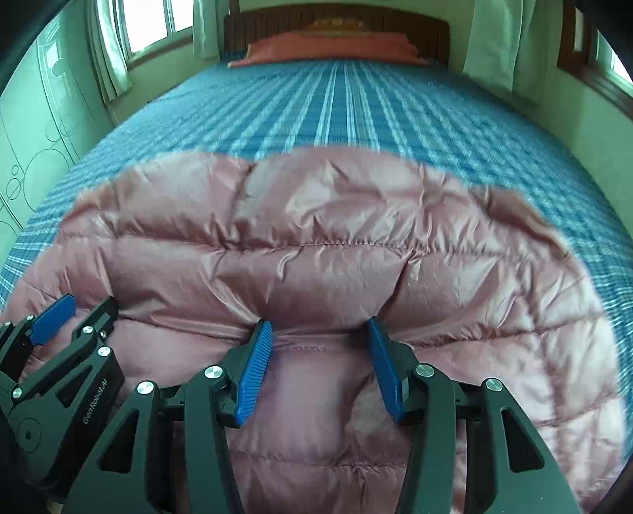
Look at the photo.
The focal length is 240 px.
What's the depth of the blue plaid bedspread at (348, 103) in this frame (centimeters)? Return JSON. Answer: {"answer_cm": 35.0}
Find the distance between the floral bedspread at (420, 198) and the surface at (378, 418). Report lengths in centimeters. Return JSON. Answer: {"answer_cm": null}
